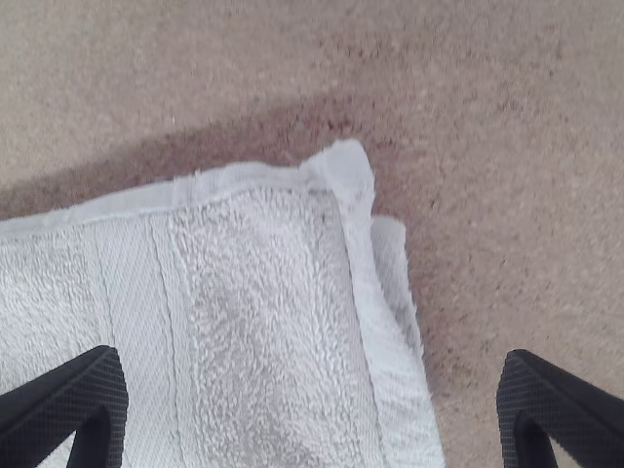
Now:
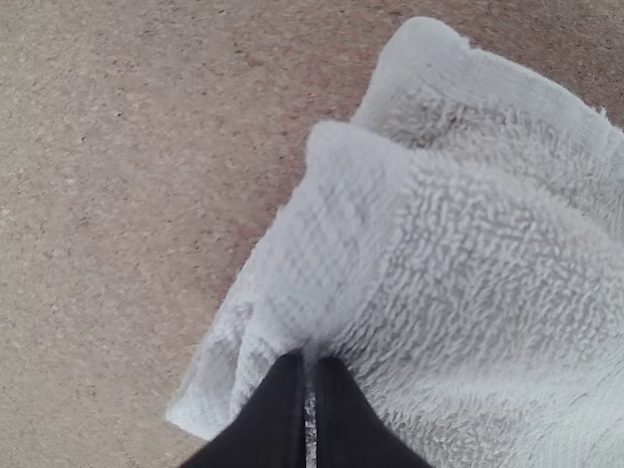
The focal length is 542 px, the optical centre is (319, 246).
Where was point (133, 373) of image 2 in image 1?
out of view
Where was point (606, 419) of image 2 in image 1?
out of view
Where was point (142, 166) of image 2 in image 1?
out of view
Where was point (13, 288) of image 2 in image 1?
out of view
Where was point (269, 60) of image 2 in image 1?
out of view
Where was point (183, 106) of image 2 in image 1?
out of view
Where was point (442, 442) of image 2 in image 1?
out of view
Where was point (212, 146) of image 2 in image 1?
out of view
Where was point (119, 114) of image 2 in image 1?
out of view
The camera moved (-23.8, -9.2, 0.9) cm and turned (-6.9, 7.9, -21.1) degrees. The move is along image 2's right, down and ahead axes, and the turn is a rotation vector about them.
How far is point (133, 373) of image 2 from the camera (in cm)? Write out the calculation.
Match in image 1: out of view, so can't triangulate
Depth ≈ 13.0 cm
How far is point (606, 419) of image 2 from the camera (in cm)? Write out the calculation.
Match in image 1: out of view, so can't triangulate
Depth ≈ 12.7 cm
